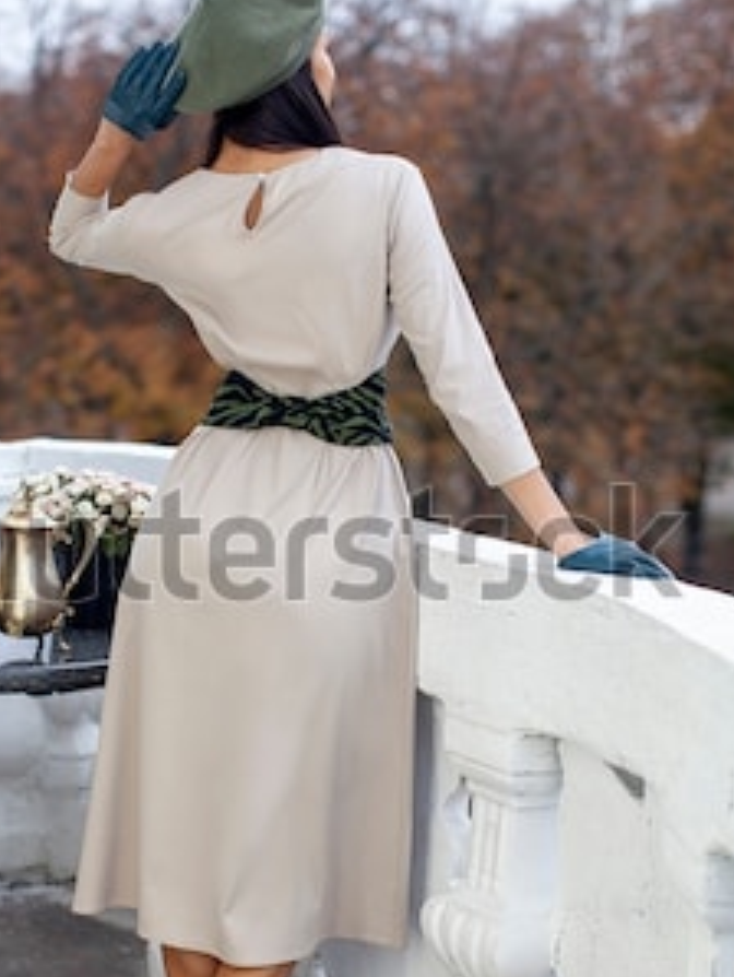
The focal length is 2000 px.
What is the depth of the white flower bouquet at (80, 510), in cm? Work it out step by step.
Edge pixels: (12, 498), (143, 518)
Actual size ~ 21.6 cm
Size in pixels = sqrt((143 - 12)**2 + (518 - 498)**2) = 133 px
Depth = focal length * actual size / size in pixels = 2000 * 21.6 / 133 = 324.8 cm
